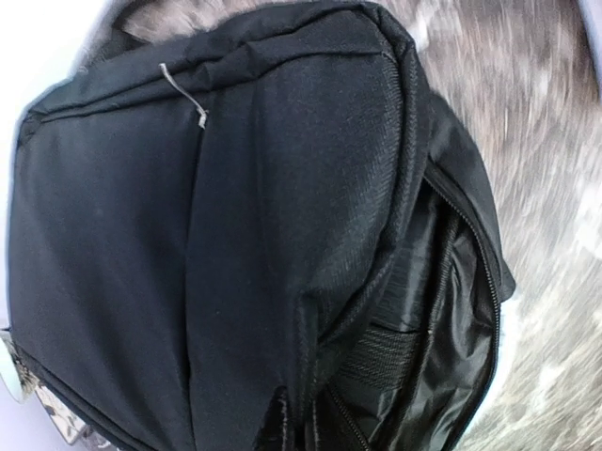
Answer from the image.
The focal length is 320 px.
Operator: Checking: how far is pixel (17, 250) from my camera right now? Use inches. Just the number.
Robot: 9.5
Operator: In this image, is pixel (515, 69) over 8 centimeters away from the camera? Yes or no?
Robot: Yes
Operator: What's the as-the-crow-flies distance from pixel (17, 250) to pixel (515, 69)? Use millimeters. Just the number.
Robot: 443
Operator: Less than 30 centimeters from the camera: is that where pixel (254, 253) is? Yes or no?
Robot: Yes
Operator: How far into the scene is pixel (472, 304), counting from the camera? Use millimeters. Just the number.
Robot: 147
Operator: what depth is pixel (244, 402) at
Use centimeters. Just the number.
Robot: 14.6
